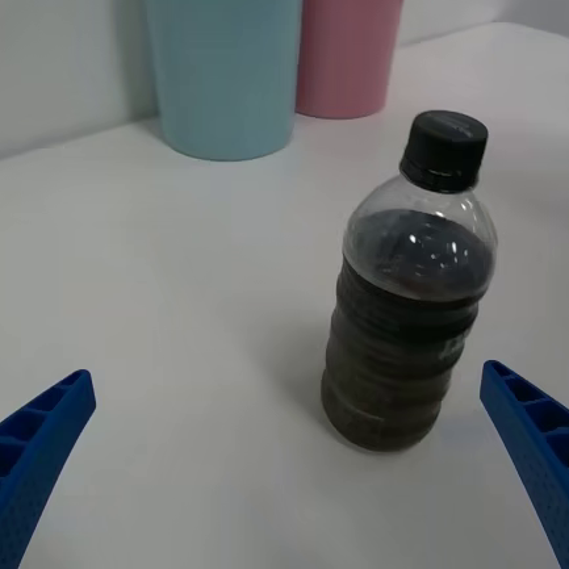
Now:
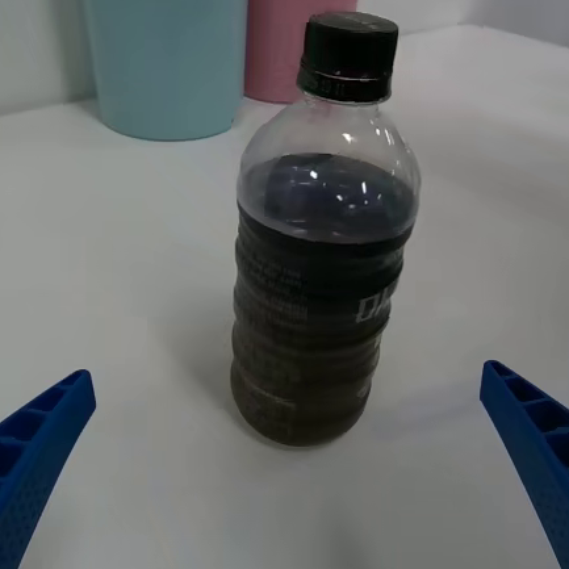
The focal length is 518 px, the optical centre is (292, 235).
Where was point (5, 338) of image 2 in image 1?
[121, 357]
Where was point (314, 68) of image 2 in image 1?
[420, 164]
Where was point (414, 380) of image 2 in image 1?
[475, 392]
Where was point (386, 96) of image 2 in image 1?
[474, 184]
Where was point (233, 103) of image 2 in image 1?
[286, 121]
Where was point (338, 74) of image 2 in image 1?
[440, 171]
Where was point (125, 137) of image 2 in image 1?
[189, 158]
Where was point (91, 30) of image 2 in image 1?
[158, 62]
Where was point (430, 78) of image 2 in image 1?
[466, 84]
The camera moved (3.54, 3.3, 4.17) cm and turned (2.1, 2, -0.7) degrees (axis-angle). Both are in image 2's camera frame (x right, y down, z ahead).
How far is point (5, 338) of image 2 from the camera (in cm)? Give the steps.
Match in image 1: (121, 357)
Lens distortion: small
Without the rotation = (121, 357) rotated by (-2.1, -2, 0.7) degrees = (97, 377)
Disparity in x = 97 − 5 = 92 px
Pixels from centre = 97 − 292 = -195 px
Depth = (focal length × move right − pixels from centre × move ahead) / disparity = (518 × 3.54 − (-195) × 4.17) / 92 = (1833.72 − (-813.15)) / 92 = 2646.87 / 92 = 28.8 cm
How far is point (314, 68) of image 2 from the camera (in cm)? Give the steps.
Match in image 1: (420, 164)
Lens distortion: small
Without the rotation = (420, 164) rotated by (-2.1, -2, 0.7) degrees = (401, 185)
Disparity in y = 185 − 68 = 117 px
Pixels from centre = 185 − 235 = -50 px
Depth = (focal length × move down − pixels from centre × move ahead) / disparity = (518 × 3.3 − (-50) × 4.17) / 117 = (1709.4 − (-208.5)) / 117 = 1917.9 / 117 = 16.4 cm
